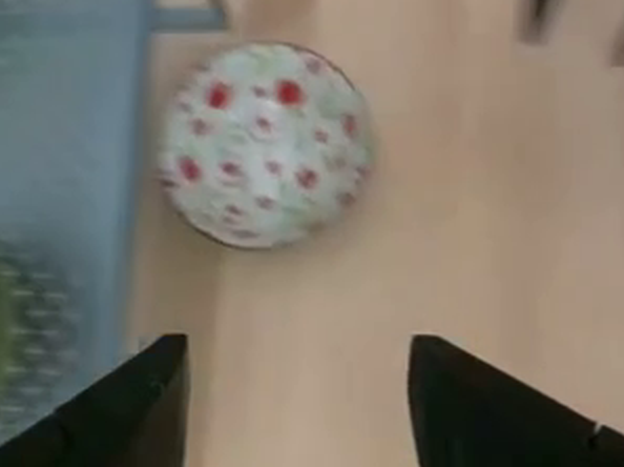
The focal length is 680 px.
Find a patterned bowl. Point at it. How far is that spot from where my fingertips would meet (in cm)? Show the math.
Where the fingertips would meet: pixel (291, 371), depth ≈ 11.0 cm
Patterned bowl: pixel (267, 141), depth ≈ 43.4 cm
Forward = object depth - fingertip depth = 43.4 - 11.0 = 32.4 cm
Right of the fingertips ≈ 1.5 cm
Down from the fingertips ≈ -8.9 cm
Distance = sqrt(forward^2 + right^2 + down^2) = sqrt(32.4^2 + 1.5^2 + (-8.9)^2) = 33.6 cm
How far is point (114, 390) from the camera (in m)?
0.08
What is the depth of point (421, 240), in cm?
41.4
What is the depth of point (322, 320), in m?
0.42
